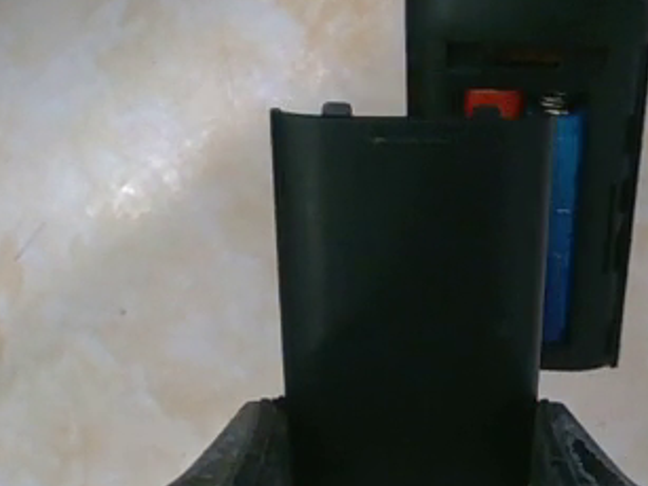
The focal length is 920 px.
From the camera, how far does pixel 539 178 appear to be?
5.08 inches

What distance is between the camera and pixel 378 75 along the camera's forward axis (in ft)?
1.161

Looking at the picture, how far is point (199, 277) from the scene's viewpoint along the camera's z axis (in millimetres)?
359

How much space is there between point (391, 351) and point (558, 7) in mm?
58

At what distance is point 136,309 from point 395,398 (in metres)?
0.239

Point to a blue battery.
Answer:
(564,216)

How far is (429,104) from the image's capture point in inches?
5.84

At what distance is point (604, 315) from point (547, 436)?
47 millimetres

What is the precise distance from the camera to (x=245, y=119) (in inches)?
14.33

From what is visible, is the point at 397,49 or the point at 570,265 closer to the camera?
the point at 570,265

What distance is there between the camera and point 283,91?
0.362 meters

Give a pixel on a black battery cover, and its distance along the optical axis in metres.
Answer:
(412, 290), 0.133 metres

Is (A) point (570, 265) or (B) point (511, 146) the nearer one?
(B) point (511, 146)

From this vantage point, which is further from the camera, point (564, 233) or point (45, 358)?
point (45, 358)

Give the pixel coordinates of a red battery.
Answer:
[492,104]

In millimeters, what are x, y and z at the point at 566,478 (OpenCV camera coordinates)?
(28, 27, 103)

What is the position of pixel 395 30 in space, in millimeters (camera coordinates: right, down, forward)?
(29, -81, 355)

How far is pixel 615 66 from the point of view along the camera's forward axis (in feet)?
0.461

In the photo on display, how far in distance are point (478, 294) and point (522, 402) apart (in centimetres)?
2.0

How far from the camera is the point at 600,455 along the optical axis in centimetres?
10.9
